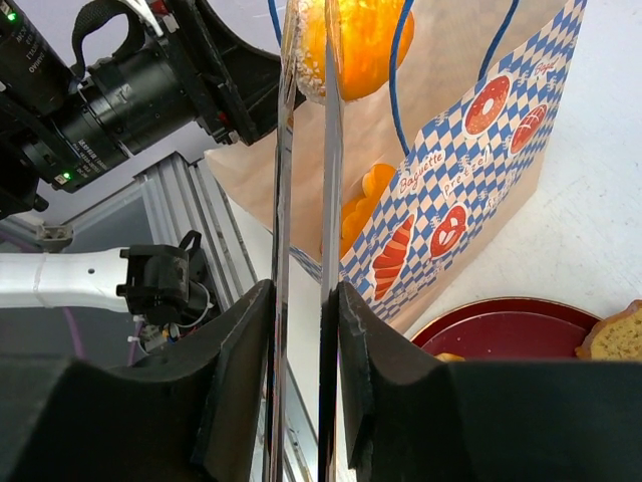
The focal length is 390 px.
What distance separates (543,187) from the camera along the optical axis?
49.9 centimetres

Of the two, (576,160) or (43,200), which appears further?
(576,160)

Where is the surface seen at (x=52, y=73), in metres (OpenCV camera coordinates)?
(-0.154, -0.099, 0.222)

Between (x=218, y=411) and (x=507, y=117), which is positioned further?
(x=507, y=117)

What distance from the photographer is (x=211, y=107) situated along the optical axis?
0.27 metres

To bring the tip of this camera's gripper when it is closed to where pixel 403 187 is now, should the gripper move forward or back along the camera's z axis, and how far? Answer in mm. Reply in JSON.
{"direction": "forward", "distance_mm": 117}

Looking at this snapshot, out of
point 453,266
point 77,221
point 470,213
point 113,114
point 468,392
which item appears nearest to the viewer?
point 468,392

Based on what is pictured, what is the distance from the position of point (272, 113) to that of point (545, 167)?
393mm

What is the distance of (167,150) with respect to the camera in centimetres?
71.4

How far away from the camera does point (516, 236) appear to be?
484 millimetres

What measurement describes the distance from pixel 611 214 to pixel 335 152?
0.46 m

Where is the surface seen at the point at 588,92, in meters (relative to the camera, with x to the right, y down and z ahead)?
(0.367, -0.211, 0.534)

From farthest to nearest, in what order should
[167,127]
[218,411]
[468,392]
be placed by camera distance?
[167,127] > [218,411] > [468,392]

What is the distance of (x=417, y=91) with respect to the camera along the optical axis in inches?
17.53

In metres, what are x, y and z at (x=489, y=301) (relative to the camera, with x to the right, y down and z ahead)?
(0.189, 0.062, 0.441)

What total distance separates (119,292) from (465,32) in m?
0.44

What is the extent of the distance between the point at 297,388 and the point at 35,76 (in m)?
0.41

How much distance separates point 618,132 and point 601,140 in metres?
0.02

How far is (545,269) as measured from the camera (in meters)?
0.46

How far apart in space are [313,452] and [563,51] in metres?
0.47

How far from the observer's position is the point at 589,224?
1.524 ft

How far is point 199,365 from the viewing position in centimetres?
6.9

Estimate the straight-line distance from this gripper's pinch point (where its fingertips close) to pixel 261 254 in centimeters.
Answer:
44.7

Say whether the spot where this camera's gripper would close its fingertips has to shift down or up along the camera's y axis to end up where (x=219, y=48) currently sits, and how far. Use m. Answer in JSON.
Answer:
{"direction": "up", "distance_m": 0.144}

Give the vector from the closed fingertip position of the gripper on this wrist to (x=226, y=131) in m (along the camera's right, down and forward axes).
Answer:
(-0.063, -0.100, 0.134)

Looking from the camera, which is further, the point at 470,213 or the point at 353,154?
the point at 353,154

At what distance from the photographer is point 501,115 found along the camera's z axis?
302 millimetres
